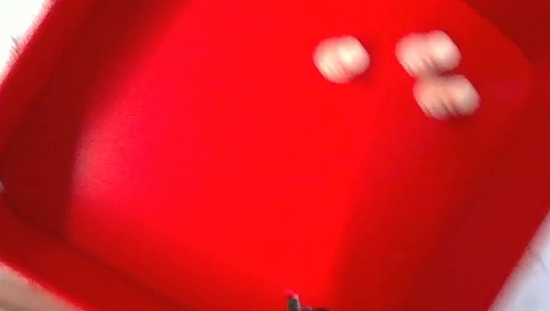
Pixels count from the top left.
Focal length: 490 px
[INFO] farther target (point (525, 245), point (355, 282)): point (355, 282)
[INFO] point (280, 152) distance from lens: 21.6 cm
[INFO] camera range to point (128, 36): 20.0 cm
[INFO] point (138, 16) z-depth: 20.0 cm
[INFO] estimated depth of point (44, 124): 19.6 cm
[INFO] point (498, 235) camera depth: 20.1 cm
